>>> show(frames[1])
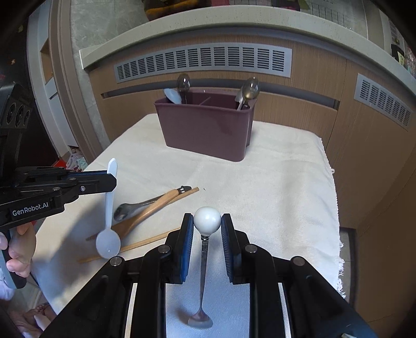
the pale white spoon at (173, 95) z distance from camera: 0.296 m
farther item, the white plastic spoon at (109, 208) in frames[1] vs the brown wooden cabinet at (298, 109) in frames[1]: The brown wooden cabinet
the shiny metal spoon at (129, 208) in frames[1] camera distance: 0.225 m
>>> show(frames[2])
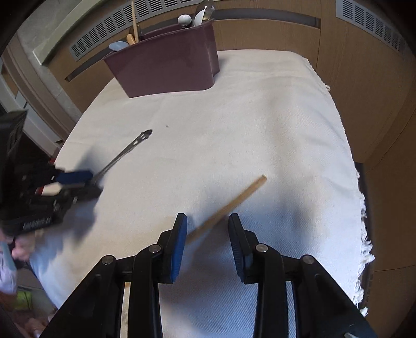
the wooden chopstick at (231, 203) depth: 0.128 m
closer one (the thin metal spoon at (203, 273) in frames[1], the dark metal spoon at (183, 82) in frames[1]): The thin metal spoon
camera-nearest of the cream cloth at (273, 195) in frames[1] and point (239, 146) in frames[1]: The cream cloth at (273, 195) in frames[1]
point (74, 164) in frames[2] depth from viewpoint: 0.208 m
